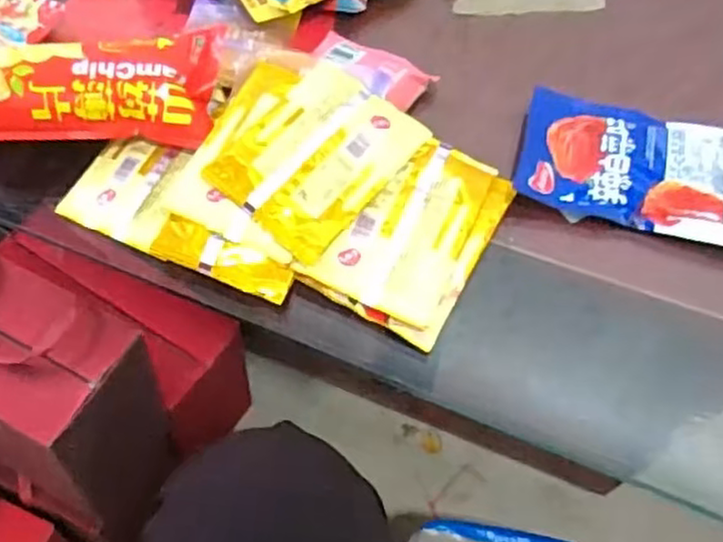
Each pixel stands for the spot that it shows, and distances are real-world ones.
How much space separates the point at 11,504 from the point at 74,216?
362 mm

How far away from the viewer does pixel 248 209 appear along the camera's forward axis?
48.8cm

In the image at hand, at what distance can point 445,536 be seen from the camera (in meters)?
0.739

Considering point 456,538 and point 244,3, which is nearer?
point 244,3

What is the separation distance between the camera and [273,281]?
48.8cm

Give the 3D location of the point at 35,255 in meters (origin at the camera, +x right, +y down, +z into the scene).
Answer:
(-0.320, -0.015, 0.657)

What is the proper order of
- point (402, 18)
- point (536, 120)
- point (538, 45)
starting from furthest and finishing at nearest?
point (538, 45), point (402, 18), point (536, 120)

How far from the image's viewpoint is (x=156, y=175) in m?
0.527

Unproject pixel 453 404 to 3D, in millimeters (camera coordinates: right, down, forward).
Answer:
(107, 160, 872)

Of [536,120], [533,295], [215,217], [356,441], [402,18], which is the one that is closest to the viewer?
[215,217]

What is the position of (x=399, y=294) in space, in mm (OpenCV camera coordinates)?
(24, 16, 490)

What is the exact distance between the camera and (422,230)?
20.12 inches

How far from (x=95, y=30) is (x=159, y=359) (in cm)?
33.7

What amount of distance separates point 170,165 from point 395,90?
19.0 cm

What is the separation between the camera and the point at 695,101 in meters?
1.091

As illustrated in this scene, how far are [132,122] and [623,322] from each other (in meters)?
0.488

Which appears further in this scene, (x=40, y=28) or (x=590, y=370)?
(x=590, y=370)

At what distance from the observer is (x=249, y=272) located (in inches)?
19.17

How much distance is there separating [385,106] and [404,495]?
56.3 cm

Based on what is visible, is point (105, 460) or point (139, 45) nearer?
point (139, 45)

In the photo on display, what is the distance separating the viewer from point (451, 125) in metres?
1.262

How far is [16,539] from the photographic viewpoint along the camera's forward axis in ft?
2.198
